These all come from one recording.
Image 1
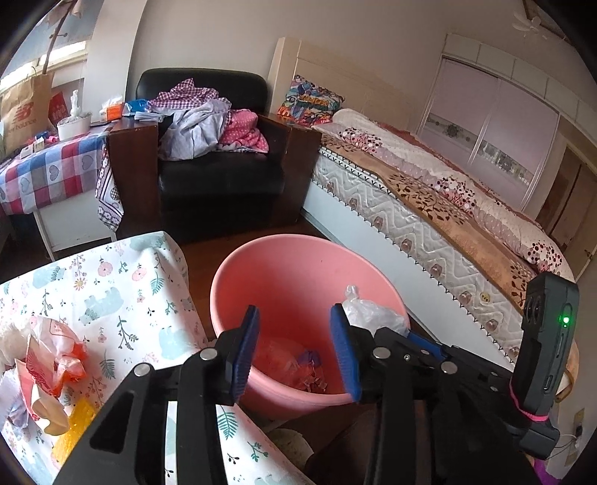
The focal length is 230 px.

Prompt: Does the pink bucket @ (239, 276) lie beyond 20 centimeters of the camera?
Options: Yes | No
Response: Yes

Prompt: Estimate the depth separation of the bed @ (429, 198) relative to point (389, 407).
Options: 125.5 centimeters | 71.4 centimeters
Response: 71.4 centimeters

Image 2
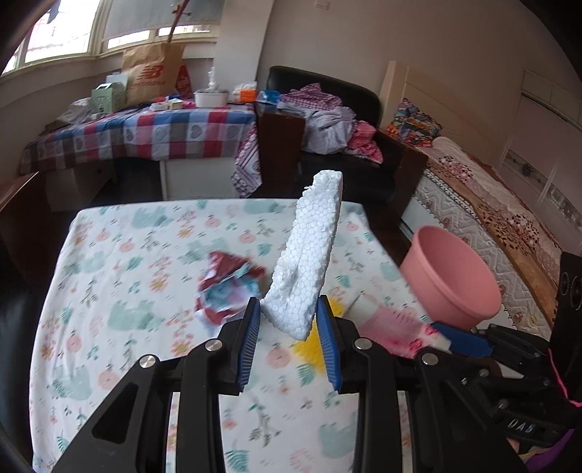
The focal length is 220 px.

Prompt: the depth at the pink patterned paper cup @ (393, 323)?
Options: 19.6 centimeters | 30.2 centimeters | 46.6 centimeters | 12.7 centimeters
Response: 12.7 centimeters

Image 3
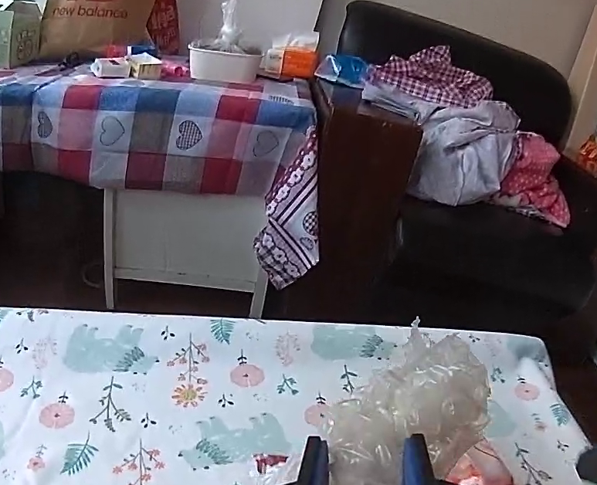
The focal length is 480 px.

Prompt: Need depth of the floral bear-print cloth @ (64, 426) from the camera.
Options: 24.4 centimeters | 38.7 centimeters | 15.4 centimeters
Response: 24.4 centimeters

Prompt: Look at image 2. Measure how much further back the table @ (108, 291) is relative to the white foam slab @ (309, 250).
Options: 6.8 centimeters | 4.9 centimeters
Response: 6.8 centimeters

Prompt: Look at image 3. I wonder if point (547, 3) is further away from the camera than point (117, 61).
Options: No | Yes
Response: Yes

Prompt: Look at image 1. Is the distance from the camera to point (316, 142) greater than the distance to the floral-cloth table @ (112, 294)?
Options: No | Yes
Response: Yes

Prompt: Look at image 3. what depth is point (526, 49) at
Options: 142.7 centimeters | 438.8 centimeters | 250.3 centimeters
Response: 142.7 centimeters

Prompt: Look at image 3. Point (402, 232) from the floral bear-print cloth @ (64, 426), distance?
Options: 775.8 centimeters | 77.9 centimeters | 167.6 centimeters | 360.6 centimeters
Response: 77.9 centimeters

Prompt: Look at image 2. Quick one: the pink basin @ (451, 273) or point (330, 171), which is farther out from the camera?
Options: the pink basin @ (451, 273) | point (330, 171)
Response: the pink basin @ (451, 273)

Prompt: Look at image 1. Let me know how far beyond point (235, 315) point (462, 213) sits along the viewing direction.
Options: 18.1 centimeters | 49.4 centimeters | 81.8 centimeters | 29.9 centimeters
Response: 49.4 centimeters

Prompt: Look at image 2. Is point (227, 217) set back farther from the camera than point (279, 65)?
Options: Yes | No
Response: No

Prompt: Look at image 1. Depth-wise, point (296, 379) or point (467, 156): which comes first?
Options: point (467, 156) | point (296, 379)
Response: point (296, 379)

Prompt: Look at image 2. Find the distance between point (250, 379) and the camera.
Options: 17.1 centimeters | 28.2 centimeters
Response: 17.1 centimeters

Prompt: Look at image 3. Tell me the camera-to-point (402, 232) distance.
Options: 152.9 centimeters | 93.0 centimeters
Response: 93.0 centimeters

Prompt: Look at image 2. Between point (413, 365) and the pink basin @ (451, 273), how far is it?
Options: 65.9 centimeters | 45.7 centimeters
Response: 45.7 centimeters

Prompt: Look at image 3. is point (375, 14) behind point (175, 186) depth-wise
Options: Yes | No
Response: Yes

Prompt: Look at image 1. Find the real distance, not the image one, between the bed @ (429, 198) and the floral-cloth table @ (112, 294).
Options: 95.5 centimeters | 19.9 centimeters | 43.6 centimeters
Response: 95.5 centimeters

